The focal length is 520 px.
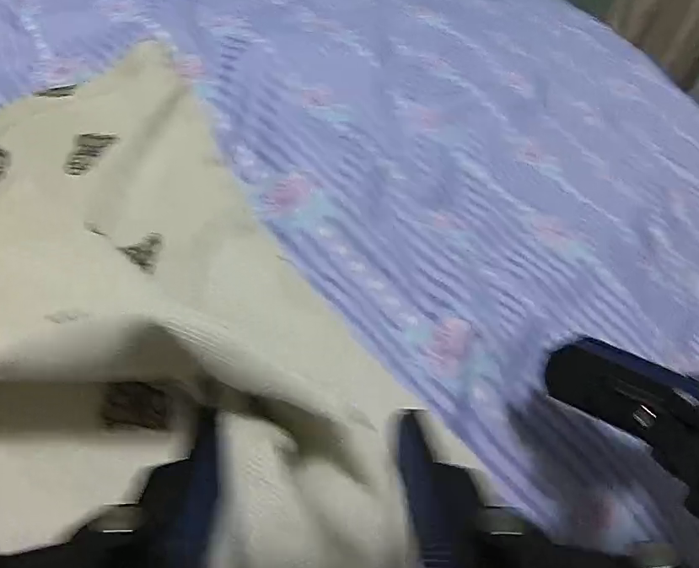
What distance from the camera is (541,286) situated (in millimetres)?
204

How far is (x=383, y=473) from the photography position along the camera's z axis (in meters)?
0.104

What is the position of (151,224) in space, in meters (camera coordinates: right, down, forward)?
(-0.060, -0.018, 0.150)

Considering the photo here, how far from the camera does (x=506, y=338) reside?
0.184m

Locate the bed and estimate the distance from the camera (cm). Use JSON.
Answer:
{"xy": [485, 141], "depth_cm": 25.0}

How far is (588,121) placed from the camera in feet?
1.007

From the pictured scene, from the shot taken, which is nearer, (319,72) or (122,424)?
(122,424)

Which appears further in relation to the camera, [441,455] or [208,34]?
[208,34]

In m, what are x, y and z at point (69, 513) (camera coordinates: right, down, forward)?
(-0.060, 0.051, 0.093)

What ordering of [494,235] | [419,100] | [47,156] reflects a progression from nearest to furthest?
[47,156] < [494,235] < [419,100]

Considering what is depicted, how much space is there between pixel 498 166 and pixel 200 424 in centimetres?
19.4

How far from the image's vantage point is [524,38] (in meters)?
0.352

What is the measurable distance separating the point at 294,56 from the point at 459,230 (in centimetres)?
12.0

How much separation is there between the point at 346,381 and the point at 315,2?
251mm

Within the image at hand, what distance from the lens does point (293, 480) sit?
100 millimetres

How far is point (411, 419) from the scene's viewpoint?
113 millimetres

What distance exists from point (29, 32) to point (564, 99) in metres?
0.324

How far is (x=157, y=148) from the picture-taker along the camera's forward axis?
0.170m
